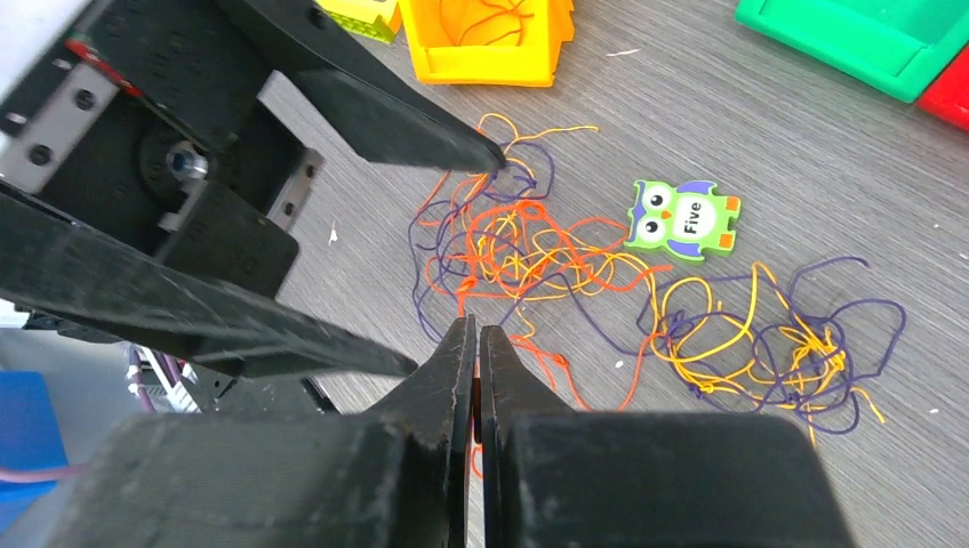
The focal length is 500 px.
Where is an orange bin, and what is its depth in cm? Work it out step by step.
Location: (489, 27)
Edges: (408, 43), (562, 43)
Apparent span = 562 - 408 = 154 px
True span ~ 12.3 cm
Depth = focal length * true span / apparent span = 500 * 12.3 / 154 = 39.9 cm
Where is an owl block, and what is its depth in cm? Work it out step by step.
Location: (681, 217)
Edges: (629, 210), (731, 226)
Apparent span = sqrt((731 - 629)**2 + (226 - 210)**2) = 103 px
True span ~ 6.6 cm
Depth = focal length * true span / apparent span = 500 * 6.6 / 103 = 32.0 cm
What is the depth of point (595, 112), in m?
0.39
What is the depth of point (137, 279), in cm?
13.5
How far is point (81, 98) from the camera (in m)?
0.14
